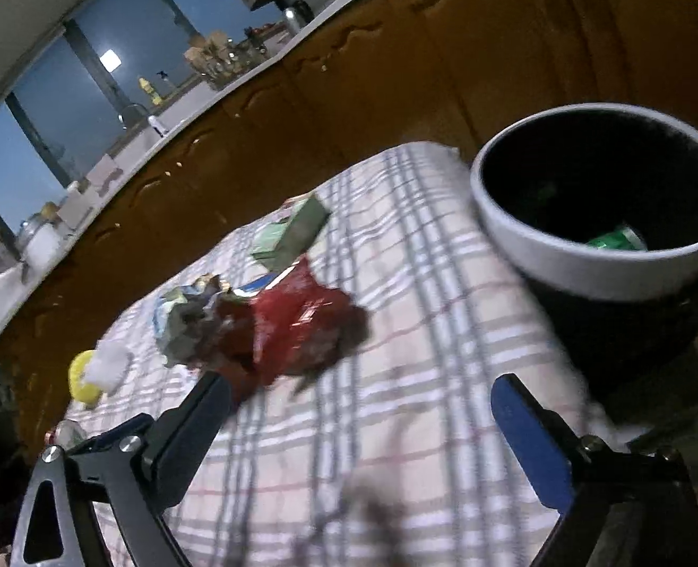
Prompt: Give the depth of the green packet at (x=297, y=231) relative to the camera.
Response: 32.1 centimetres.

Prompt: Give the depth of the point at (x=277, y=337) relative to the camera.
Response: 19.3 centimetres.

Prompt: Give the depth of the point at (x=333, y=263) relative to the camera.
Response: 27.4 centimetres.

Prompt: Give the depth of the green can at (x=616, y=238) relative to the camera.
Response: 21.2 centimetres.

